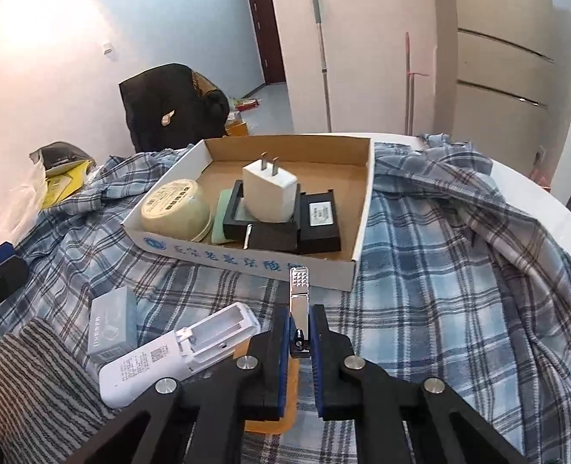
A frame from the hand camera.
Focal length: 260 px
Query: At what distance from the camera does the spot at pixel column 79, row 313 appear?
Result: That's 21.8 centimeters.
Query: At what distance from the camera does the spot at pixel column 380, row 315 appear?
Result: That's 17.6 centimeters.
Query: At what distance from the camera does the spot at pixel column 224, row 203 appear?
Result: That's 29.2 centimeters.
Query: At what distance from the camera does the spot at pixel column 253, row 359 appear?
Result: That's 7.9 centimeters.
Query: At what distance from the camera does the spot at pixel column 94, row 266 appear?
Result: That's 24.1 centimeters.
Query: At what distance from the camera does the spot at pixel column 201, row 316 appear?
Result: That's 20.0 centimeters.
